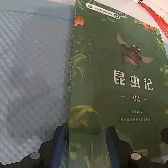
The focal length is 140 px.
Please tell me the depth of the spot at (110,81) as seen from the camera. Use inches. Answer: roughly 5.5 in
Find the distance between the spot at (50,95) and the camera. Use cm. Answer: roughly 11.8 cm
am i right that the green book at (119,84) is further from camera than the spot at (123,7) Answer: no
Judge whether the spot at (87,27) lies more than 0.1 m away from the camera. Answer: yes
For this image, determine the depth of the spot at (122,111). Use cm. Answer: roughly 13.6 cm
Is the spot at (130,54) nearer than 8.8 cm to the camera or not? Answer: no
